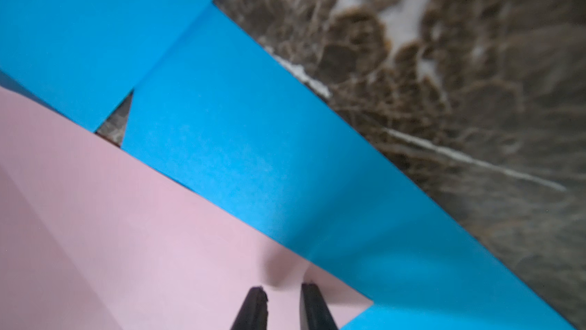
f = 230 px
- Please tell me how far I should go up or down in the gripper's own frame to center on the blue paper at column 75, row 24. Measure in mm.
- 92 mm up
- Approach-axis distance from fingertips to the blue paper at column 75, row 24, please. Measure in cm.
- 1.4 cm
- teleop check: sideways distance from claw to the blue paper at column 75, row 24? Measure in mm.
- 61 mm left
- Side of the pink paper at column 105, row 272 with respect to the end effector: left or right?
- left
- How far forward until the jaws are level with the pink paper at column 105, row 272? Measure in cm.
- 2.3 cm
